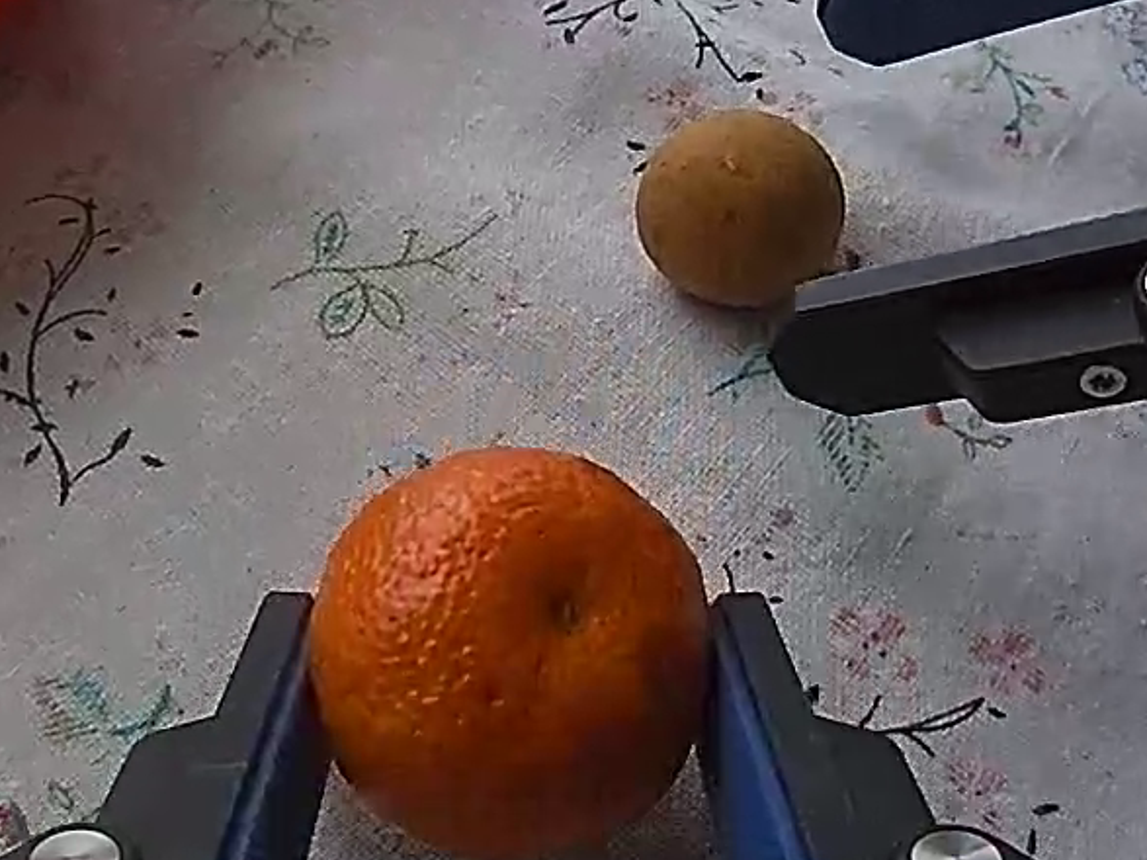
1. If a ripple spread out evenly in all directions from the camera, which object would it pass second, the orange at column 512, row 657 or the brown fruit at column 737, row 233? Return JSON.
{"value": "the brown fruit"}
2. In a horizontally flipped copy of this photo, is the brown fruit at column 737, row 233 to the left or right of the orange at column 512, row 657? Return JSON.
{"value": "left"}
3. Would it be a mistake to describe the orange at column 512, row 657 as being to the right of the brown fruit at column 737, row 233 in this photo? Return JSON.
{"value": "yes"}
